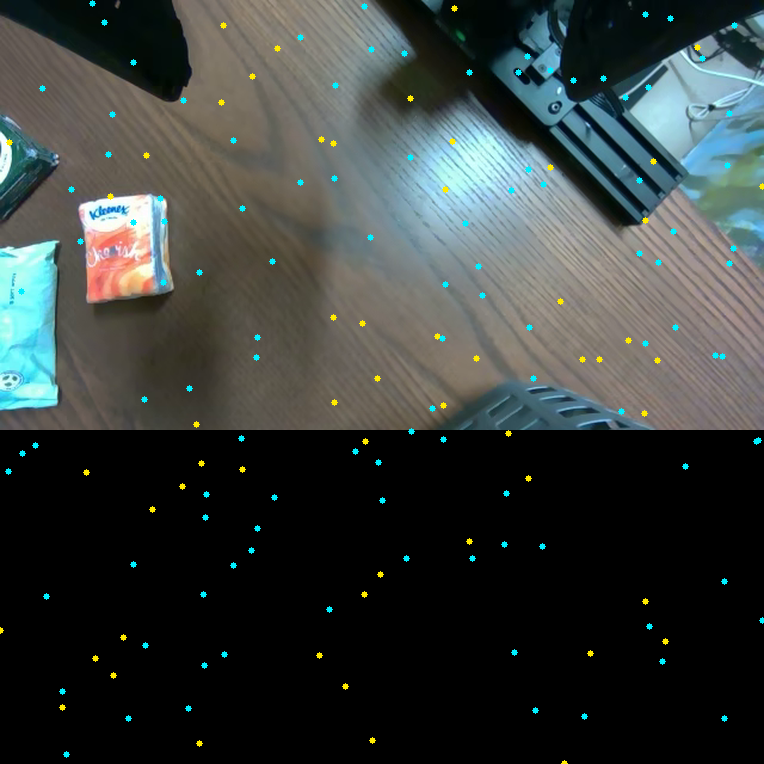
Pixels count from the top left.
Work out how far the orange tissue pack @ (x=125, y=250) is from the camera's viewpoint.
270 millimeters from the camera.
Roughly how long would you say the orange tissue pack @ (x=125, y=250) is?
It measures roughly 73 millimeters.
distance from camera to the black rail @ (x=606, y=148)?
Depth: 309 millimeters.
